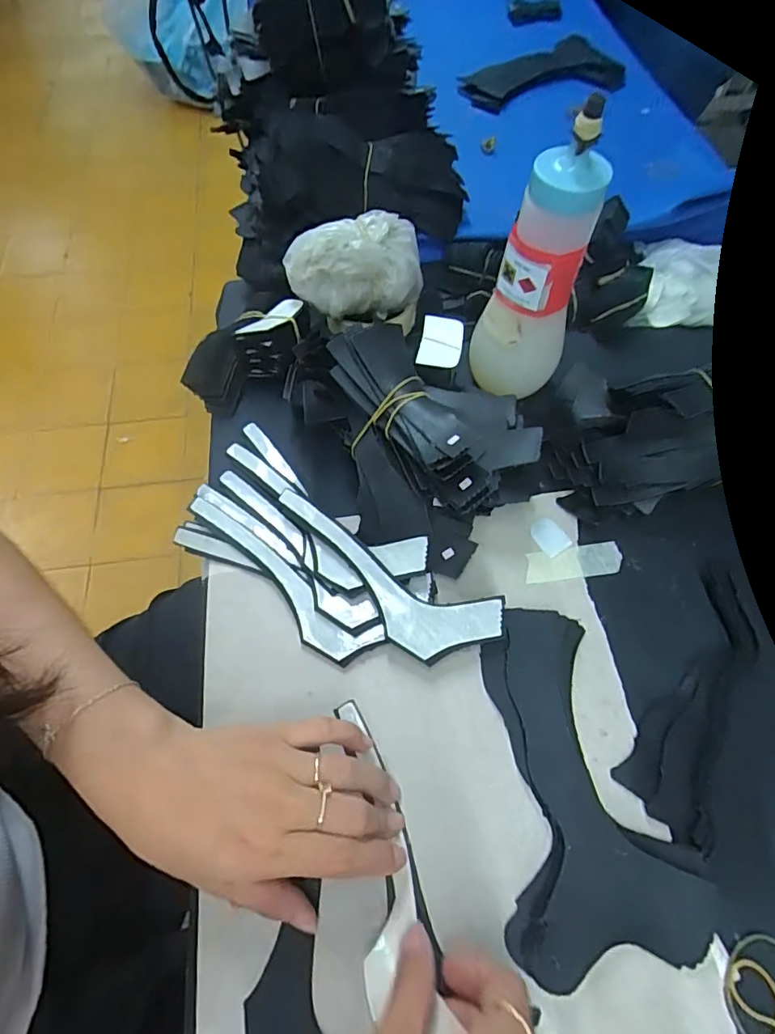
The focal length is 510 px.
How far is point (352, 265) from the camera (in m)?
0.414
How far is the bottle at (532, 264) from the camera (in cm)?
35.3
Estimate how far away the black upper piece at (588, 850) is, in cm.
30.5
